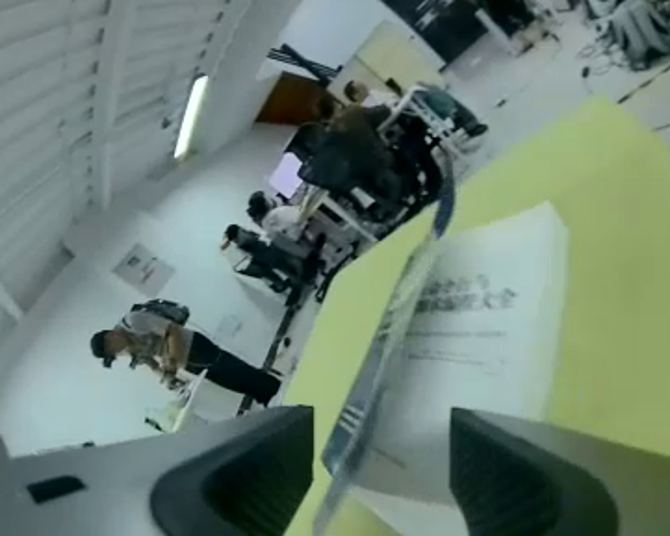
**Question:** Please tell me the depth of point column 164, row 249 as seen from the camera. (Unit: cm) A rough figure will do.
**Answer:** about 354 centimeters

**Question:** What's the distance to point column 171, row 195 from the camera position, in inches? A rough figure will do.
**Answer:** about 157 inches

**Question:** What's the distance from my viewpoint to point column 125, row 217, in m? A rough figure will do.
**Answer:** about 3.05 meters

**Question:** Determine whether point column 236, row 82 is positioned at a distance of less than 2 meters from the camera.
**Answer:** no

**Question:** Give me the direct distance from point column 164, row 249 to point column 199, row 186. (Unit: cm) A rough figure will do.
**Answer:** about 130 centimeters

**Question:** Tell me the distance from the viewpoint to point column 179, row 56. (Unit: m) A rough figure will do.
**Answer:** about 2.35 meters

